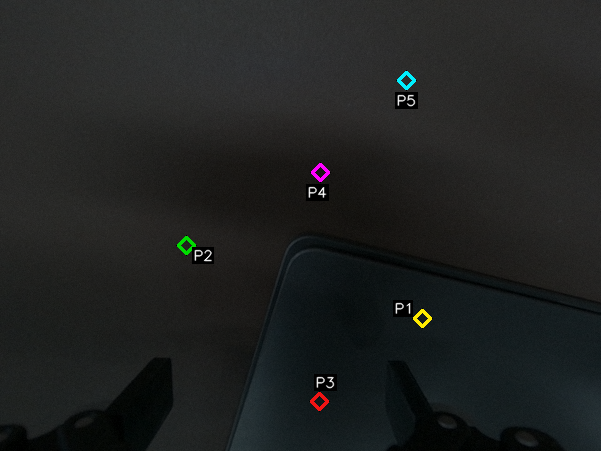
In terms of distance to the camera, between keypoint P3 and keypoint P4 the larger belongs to keypoint P3.
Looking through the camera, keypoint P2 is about 14.4cm away.
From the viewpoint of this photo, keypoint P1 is 16.1cm away.
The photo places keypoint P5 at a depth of 12.9cm.
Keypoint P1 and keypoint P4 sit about 8.0cm from each other.
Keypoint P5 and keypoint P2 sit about 10.3cm from each other.
